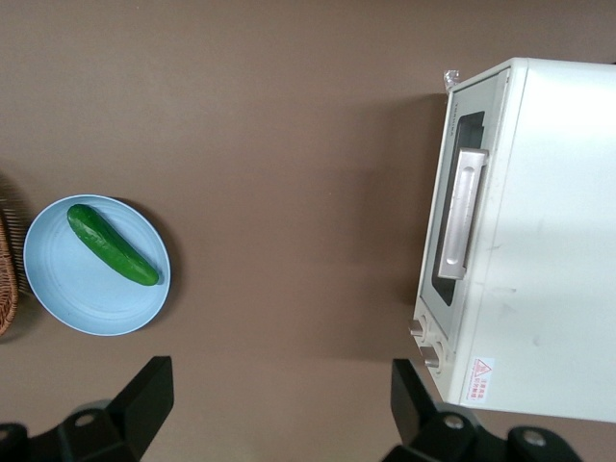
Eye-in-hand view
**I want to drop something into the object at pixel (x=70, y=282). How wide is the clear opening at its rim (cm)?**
21.2 centimetres

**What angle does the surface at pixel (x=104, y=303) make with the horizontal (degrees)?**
3°

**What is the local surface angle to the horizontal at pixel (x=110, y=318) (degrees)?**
24°

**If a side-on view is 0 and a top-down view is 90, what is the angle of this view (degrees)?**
77°

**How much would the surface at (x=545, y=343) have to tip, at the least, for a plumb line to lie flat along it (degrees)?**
88°

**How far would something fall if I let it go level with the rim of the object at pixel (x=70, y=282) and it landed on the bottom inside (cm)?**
1.8 centimetres

